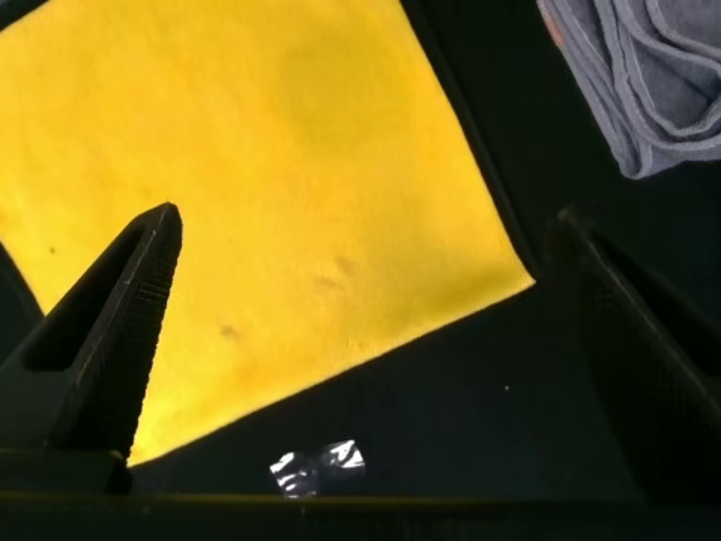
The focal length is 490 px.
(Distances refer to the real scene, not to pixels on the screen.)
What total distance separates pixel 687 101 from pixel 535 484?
0.785 feet

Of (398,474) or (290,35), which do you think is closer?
(290,35)

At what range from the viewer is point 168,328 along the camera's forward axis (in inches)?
11.39

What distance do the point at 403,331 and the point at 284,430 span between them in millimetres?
97

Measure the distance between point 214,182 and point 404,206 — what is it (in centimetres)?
11.3

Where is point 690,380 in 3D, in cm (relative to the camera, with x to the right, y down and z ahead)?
(5.2, 1.7, 8.1)

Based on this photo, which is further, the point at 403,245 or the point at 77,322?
the point at 403,245

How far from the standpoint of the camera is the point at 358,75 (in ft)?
0.909

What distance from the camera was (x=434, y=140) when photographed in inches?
11.18

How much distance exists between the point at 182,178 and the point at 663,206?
0.922ft

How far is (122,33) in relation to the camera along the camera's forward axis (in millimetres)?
265

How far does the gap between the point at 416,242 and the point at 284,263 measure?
7.9 cm

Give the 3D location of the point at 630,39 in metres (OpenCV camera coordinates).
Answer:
(0.142, -0.122, 0.268)

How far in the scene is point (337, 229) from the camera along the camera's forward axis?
28.7 centimetres

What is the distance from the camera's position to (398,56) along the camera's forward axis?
27.7 centimetres

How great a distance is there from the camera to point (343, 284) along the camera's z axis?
0.955 feet

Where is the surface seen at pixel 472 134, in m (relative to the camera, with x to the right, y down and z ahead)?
(0.063, -0.078, 0.283)

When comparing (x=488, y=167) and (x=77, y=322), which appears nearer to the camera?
(x=77, y=322)

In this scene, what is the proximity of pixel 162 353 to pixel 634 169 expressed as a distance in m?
0.299

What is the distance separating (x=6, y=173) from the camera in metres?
0.273

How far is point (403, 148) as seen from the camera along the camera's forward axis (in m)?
0.284
